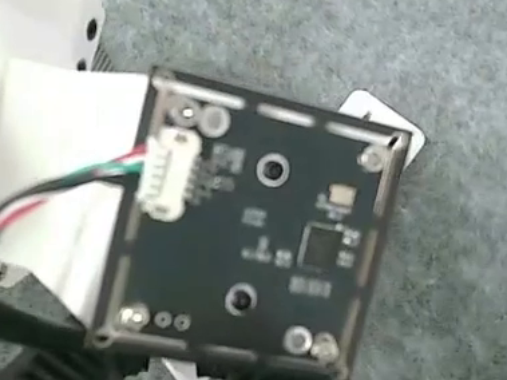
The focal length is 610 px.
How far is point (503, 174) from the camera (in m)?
0.219
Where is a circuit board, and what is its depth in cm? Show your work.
Pixel: (252, 229)
Endpoints: (216, 365), (282, 99)
Apparent span = sqrt((282 - 216)**2 + (365 - 99)**2) = 274 px
Real span ~ 4.2 cm
Distance = focal length * real span / apparent span = 610 * 4.2 / 274 = 9.4 cm
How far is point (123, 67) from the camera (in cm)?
22.7
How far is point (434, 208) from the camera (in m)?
0.218
